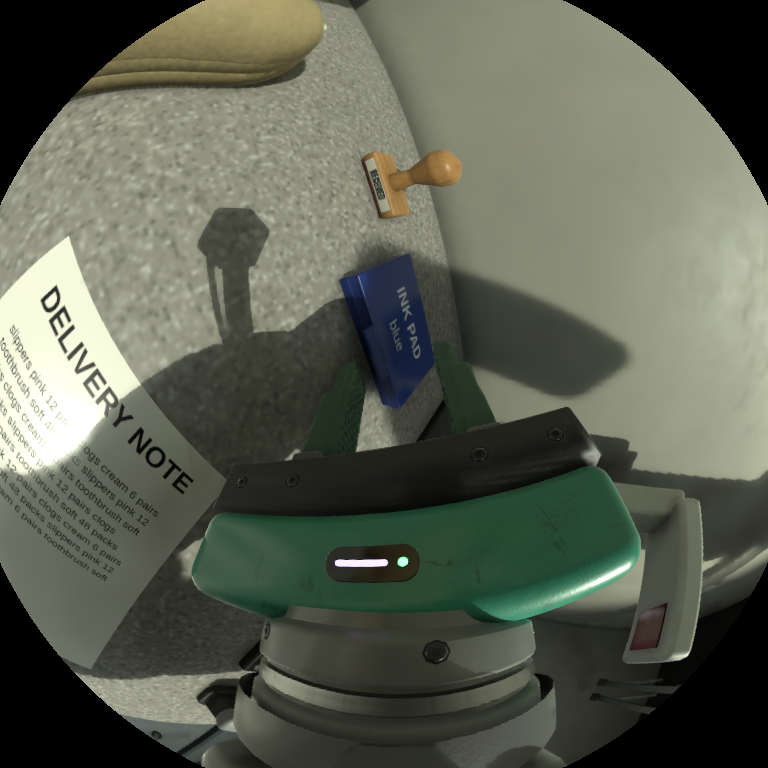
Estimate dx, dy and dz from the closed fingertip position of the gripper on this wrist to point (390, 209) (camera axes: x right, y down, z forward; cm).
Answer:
(-0.3, -12.9, 2.0)

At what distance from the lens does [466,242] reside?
273 millimetres

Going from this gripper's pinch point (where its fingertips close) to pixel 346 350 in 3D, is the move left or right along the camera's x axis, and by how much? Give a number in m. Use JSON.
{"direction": "left", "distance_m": 0.034}

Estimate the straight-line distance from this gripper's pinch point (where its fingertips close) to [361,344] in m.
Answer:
0.046

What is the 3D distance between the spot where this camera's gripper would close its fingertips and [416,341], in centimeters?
7.2

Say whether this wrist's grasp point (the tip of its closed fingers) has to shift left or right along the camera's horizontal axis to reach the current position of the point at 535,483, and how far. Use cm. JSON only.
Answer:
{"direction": "right", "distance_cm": 2.5}

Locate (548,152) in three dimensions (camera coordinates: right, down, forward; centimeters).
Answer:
(17.4, -24.4, 14.8)

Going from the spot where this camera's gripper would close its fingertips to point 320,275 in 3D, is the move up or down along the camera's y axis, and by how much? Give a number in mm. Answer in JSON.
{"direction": "up", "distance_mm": 58}

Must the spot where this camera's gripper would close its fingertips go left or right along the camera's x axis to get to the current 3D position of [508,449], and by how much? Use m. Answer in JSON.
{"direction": "right", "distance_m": 0.022}

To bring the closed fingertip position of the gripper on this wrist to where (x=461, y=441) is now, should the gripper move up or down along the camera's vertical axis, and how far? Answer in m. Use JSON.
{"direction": "down", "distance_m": 0.025}

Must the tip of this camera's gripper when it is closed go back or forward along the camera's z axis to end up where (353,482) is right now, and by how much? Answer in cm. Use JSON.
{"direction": "back", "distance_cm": 9.2}

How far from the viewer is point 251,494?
0.210 ft

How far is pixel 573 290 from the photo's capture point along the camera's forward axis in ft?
0.753

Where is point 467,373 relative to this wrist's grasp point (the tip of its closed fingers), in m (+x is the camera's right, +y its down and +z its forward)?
(0.028, 0.006, -0.045)

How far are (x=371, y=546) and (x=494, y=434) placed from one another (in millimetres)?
40

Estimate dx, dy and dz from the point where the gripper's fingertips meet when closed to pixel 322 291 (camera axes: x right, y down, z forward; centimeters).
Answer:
(-4.7, -4.8, 0.0)

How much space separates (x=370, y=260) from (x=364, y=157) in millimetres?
94

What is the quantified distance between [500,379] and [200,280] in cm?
38.3

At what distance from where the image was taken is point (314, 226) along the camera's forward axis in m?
0.137

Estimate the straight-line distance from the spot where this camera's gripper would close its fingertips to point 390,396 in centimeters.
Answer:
5.6
